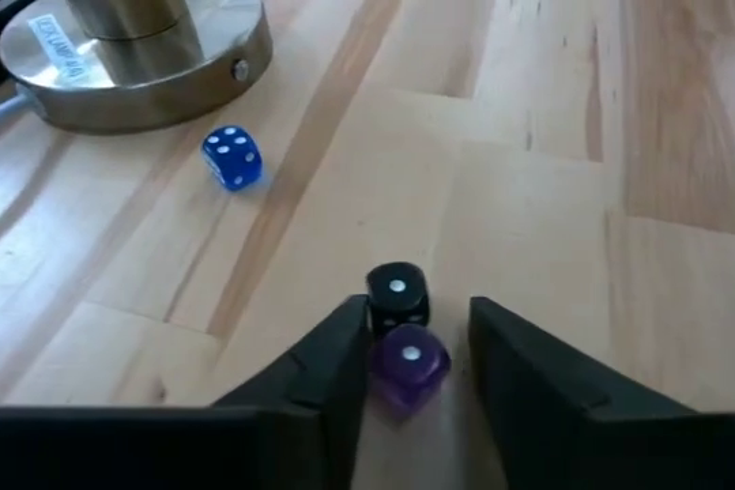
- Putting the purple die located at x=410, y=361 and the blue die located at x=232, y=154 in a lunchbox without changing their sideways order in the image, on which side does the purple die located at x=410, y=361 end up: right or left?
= right
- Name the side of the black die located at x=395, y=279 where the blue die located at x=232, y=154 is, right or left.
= left
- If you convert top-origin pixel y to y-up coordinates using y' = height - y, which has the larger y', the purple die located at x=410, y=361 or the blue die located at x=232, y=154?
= the blue die
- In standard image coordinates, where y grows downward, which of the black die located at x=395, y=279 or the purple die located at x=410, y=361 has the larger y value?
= the purple die
